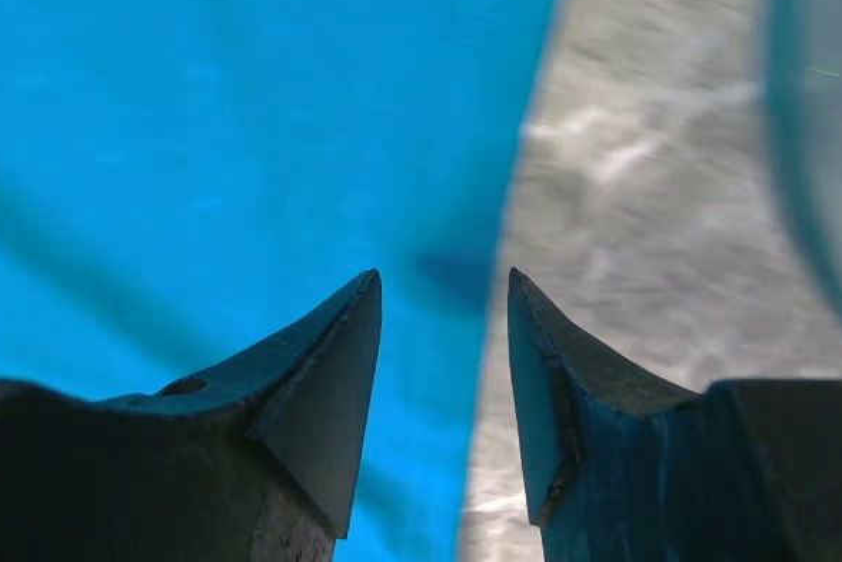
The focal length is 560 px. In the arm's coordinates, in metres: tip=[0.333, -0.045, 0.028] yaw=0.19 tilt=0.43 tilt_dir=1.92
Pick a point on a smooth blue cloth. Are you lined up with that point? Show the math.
Smooth blue cloth: at (265, 79)
Spot straight below the gripper: (449, 250)
Offset right in the image ≈ -0.047 m
Offset up in the image ≈ 0.050 m
Image right, in the arm's axes = (cos(yaw), sin(yaw)) = (cos(0.19), sin(0.19)) = (0.982, 0.189)
Image up, in the arm's axes = (-sin(yaw), cos(yaw)) = (-0.189, 0.982)
Move = offset right · image right + offset up · image up = -0.047 · (0.982, 0.189) + 0.050 · (-0.189, 0.982) = (-0.056, 0.040) m
New position = tip + move = (0.333, -0.045) + (-0.056, 0.040) = (0.277, -0.005) m
Distance to move = √((-0.056)² + 0.040²) = 0.069 m
Lined up (within 0.02 m)? 0.069 ≥ 0.02, so no
